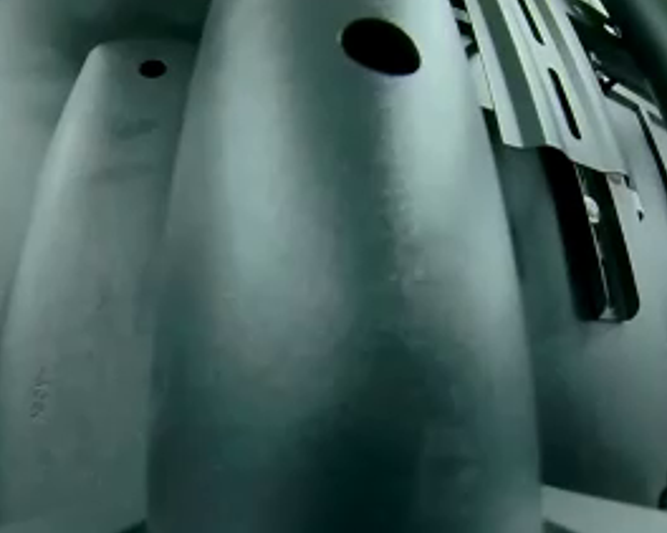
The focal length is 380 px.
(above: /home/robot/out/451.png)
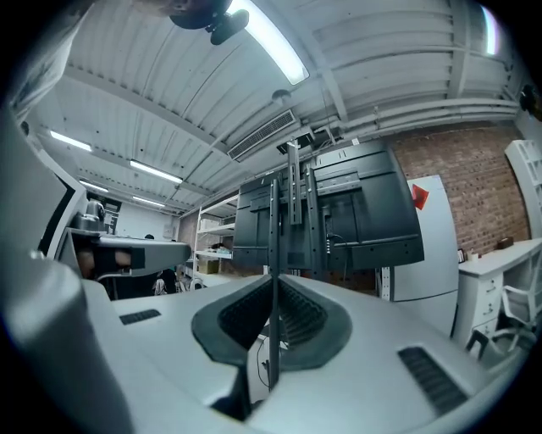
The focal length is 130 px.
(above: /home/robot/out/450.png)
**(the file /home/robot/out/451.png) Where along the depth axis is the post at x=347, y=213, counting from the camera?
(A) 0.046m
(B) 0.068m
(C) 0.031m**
(B) 0.068m

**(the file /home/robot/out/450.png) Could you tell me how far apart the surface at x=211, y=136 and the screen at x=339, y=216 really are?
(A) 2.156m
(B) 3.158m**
(A) 2.156m

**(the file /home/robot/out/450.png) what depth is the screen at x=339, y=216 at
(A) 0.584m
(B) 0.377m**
(A) 0.584m

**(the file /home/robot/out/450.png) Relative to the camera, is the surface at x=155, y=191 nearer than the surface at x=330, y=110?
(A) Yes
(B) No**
(B) No

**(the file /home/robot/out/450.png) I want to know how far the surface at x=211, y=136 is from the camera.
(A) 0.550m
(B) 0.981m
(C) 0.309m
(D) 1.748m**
(D) 1.748m

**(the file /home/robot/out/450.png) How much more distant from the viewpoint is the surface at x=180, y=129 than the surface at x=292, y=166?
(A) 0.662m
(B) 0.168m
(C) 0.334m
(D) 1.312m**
(A) 0.662m

